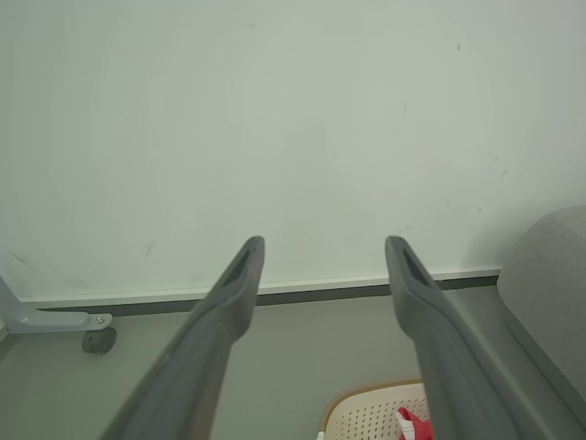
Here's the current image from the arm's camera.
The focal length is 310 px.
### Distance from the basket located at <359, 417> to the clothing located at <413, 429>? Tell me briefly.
approx 0.085 metres

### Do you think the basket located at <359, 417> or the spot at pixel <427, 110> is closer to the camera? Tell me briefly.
The basket located at <359, 417> is the nearer one.

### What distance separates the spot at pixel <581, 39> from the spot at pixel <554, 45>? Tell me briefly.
About 0.057 metres apart.

